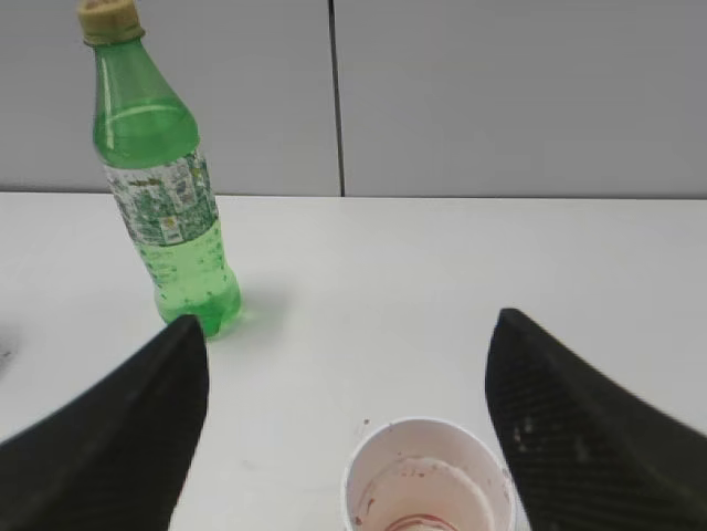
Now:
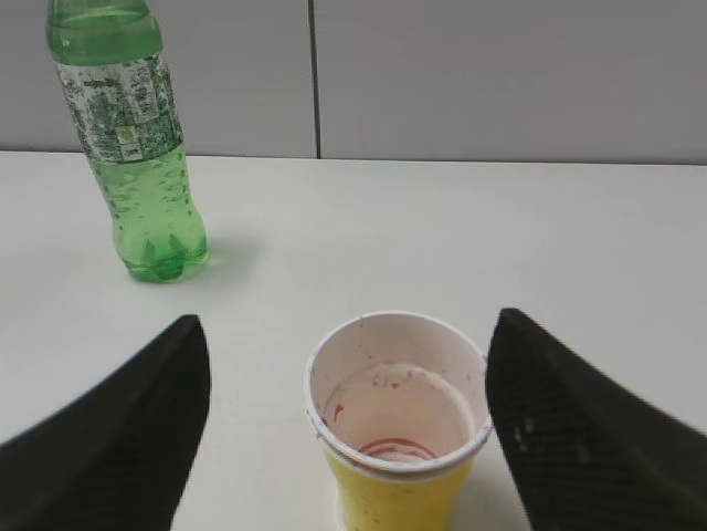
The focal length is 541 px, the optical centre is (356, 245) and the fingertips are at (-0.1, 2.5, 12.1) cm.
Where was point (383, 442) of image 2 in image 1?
[410, 517]
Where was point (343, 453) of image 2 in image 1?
out of view
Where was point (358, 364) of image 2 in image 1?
[388, 460]
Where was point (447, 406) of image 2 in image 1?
[470, 498]
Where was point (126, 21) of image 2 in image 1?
[165, 126]
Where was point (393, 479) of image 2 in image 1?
out of view
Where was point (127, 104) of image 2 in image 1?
[169, 198]
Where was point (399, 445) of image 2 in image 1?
[424, 519]
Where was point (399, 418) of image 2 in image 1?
[424, 499]
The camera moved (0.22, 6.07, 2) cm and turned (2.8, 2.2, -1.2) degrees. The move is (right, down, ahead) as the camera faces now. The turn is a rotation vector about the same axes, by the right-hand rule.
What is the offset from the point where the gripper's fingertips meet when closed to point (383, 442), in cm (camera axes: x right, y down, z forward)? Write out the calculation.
In image 1: (410, 517)
Lens distortion: small
With the camera's turn undone = (410, 517) rotated by (-2.8, -2.2, 1.2) degrees = (384, 551)
Parallax in y = 551 - 442 = 109 px
Pixels from centre = 551 - 245 = 306 px
Depth = (focal length × move down - pixels from centre × move ahead) / parallax = (541 × 6.07 - 306 × 2) / 109 = (3283.87 - 612) / 109 = 2671.87 / 109 = 24.5 cm
Right of the camera = (x - centre x) × depth / focal length = (383 - 356) × 24.5 / 541 = 1.2 cm
Down from the camera = (y - centre y) × depth / focal length = (442 - 245) × 24.5 / 541 = 8.9 cm
From the fingertips = (right, down, depth) - fingertips = (1.2, 8.9, 24.5) - (-0.1, 2.5, 12.1) = (1.3, 6.4, 12.4) cm
Between the fingers? no
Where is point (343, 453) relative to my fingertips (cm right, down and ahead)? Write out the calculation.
In image 1: out of view, so can't triangulate
Depth ≈ 17.2 cm
Right of the camera = (x - centre x) × depth / focal length = (343 - 356) × 17.2 / 541 = -0.4 cm
Down from the camera = (y - centre y) × depth / focal length = (453 - 245) × 17.2 / 541 = 6.6 cm
From the fingertips = (right, down, depth) - fingertips = (-0.4, 6.6, 17.2) - (-0.1, 2.5, 12.1) = (-0.3, 4.1, 5.1) cm
Between the fingers? no
